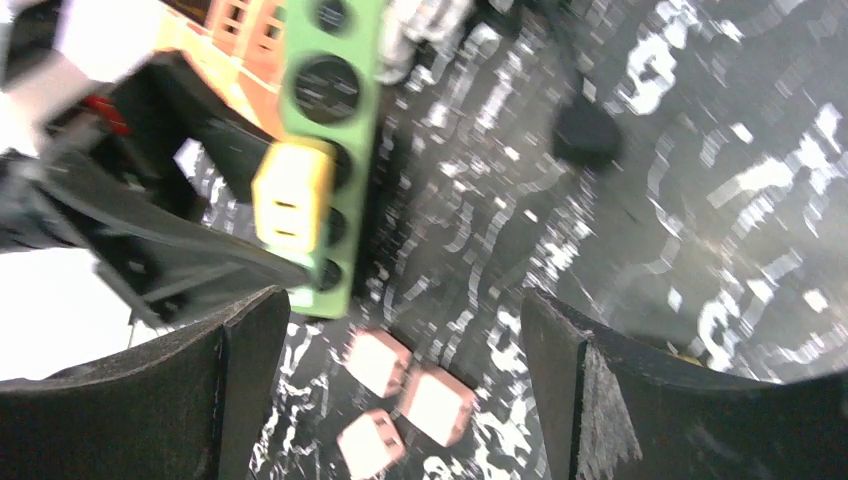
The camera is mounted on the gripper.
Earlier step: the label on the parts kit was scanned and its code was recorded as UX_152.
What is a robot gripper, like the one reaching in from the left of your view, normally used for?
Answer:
Grasping and moving objects
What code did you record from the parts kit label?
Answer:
UX_152
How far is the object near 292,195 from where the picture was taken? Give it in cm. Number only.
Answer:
19.7
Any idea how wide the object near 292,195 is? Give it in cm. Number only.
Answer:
3.8
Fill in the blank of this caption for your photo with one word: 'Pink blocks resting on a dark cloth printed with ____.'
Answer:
Flowers
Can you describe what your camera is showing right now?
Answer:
A black gripper holds a small yellow block against a long green piece with dark round holes, with a few pink blocks nearby on a dark floral-patterned surface.
